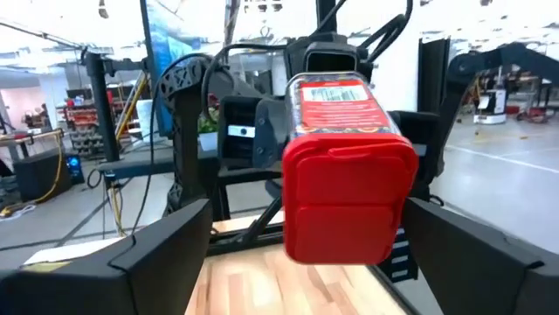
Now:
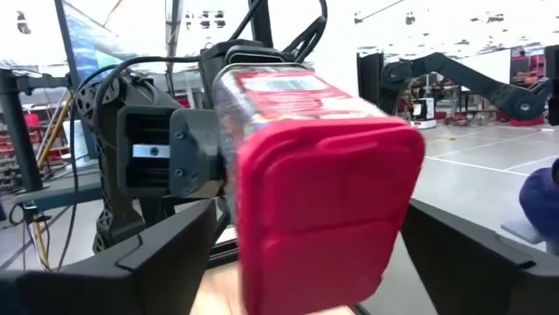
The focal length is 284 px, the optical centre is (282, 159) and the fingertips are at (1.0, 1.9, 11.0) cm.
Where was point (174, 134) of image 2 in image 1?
[258, 120]
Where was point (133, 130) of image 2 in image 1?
[229, 114]
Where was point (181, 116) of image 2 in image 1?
[264, 106]
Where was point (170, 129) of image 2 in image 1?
[256, 116]
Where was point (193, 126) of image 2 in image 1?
[272, 114]
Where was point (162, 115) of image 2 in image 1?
[250, 103]
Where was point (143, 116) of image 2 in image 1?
[237, 104]
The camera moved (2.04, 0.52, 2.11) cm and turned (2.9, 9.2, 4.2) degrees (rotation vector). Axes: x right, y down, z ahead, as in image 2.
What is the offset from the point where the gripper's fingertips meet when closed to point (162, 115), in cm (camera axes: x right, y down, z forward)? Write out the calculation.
In image 1: (250, 103)
Lens distortion: small
With the camera's turn undone = (250, 103) rotated by (-2.9, -9.2, -4.2) degrees = (199, 120)
Shift in x = 199 − 162 = 37 px
Pixels from centre = 199 − 282 = -83 px
Depth = (focal length × move right − pixels from centre × move ahead) / shift = (284 × 2.04 − (-83) × 2.11) / 37 = (579.36 − (-175.13)) / 37 = 754.49 / 37 = 20.4 cm
Right of the camera = (x − centre x) × depth / focal length = (162 − 282) × 20.4 / 284 = -8.6 cm
Down from the camera = (y − centre y) × depth / focal length = (115 − 159) × 20.4 / 284 = -3.2 cm
From the fingertips = (right, down, depth) − fingertips = (-8.6, -3.2, 20.4) − (1.0, 1.9, 11.0) = (-9.6, -5.1, 9.4) cm
Between the fingers? no
